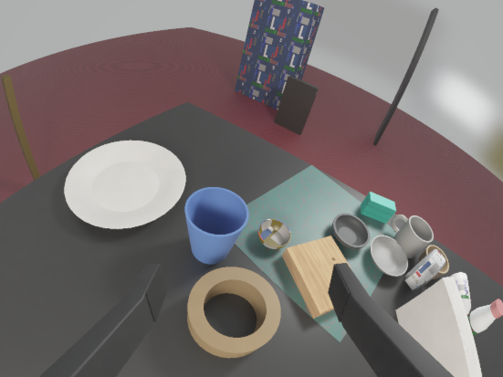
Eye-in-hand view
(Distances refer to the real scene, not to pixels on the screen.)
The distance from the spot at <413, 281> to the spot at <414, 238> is 9.2 cm.
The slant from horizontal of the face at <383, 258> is 0°.
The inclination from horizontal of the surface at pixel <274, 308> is 0°.
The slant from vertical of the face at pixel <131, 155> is 69°.
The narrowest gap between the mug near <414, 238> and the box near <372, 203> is 1.0 cm.
